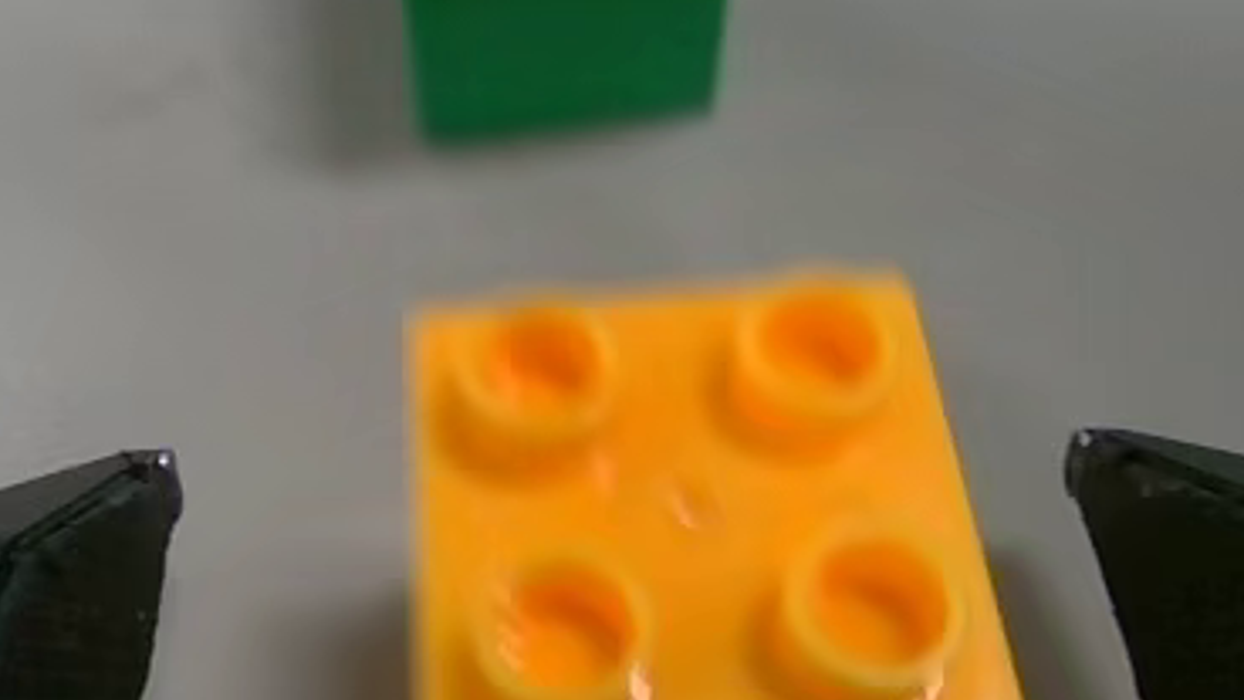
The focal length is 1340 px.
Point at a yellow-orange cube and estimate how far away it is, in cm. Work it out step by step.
Pixel: (711, 600)
Endpoints: (415, 627), (992, 584)
Apparent size = sqrt((992 - 415)^2 + (627 - 584)^2) = 579 px
True size: about 3.3 cm
Distance = focal length * true size / apparent size = 1340 * 3.3 / 579 = 7.6 cm
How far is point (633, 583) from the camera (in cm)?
7.6
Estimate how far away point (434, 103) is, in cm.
12.5
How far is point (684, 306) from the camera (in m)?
0.088
